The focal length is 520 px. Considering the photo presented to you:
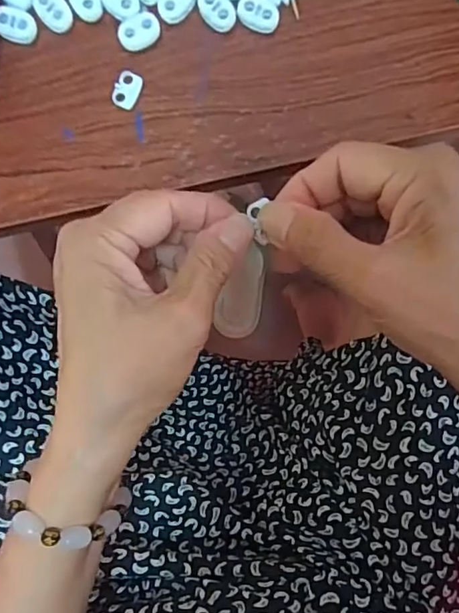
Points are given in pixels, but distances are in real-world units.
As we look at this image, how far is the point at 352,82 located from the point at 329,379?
0.725 feet

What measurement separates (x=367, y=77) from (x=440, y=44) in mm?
44

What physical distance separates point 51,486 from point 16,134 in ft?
0.66

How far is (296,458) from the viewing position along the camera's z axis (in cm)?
42.7

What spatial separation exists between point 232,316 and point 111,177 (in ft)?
1.65

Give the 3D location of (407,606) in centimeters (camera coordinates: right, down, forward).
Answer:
(14.3, 23.9, 36.1)

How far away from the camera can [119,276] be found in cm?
22.6

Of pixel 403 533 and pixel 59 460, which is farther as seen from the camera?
pixel 403 533

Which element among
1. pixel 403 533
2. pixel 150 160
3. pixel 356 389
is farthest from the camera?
pixel 356 389

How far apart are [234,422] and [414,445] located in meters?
0.19

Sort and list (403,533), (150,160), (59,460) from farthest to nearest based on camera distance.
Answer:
(403,533) → (150,160) → (59,460)

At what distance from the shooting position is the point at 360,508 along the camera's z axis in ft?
1.24

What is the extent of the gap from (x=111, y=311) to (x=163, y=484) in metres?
0.25

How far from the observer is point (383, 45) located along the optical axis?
322 mm

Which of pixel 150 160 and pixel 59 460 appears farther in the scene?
pixel 150 160

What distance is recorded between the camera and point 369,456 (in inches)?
14.97

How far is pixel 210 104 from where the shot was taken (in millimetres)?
326

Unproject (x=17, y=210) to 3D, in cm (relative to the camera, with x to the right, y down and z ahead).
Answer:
(-11.6, -4.6, 31.9)

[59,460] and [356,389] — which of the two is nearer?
[59,460]

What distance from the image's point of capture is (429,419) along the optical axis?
372 mm

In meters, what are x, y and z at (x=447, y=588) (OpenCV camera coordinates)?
(0.172, 0.222, 0.357)

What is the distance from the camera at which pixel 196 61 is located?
0.33 meters

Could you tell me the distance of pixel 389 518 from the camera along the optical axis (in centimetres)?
36.2
